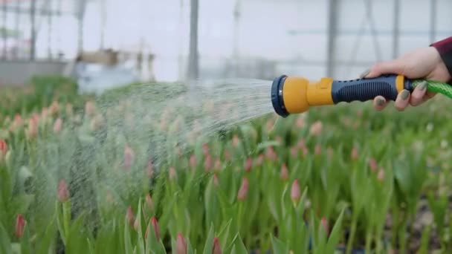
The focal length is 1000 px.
Let me know the depth of the black rubber nozzle grip seen at (x=369, y=88).
The estimated depth of the black rubber nozzle grip seen at (x=369, y=88) from the camera is 4.3ft.
Tell me the distance between the camera and the yellow spray nozzle seen at (x=331, y=91).
The yellow spray nozzle seen at (x=331, y=91) appears at a camera distance of 4.3ft.
How far from the camera would you say point (x=65, y=174) is?
The range from the camera to point (x=65, y=174) is 4.8ft.
Tell me how far into the scene point (x=226, y=104) sits, measured from the camera.
Point (x=226, y=104) has a depth from the camera of 4.6ft.
How far off is point (x=48, y=175) from whoever took this picture?
The depth of point (x=48, y=175) is 4.7ft.
Quick sanity check: point (x=106, y=165) more than 2ft out from the camera? Write 1 for yes and 0 for no.
1
